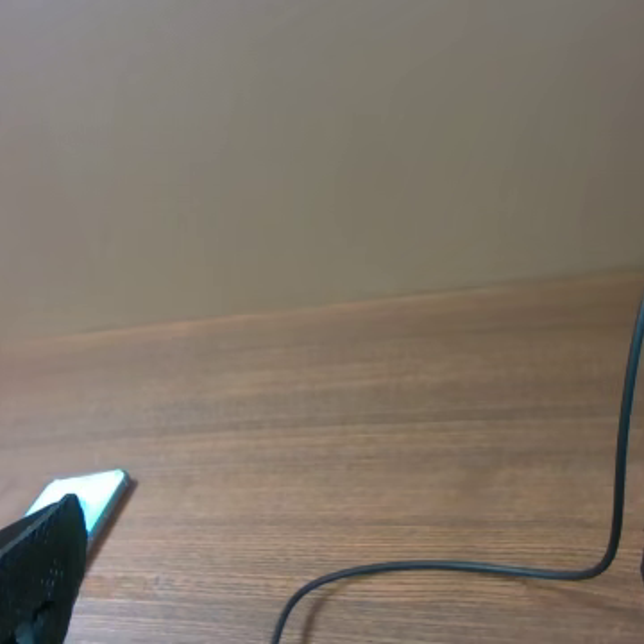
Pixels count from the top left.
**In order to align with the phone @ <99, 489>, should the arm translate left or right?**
left

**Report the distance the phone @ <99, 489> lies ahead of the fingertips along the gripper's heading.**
approx. 10.1 inches

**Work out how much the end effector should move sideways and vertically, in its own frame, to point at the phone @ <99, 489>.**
left by 7.7 inches, down by 8.4 inches

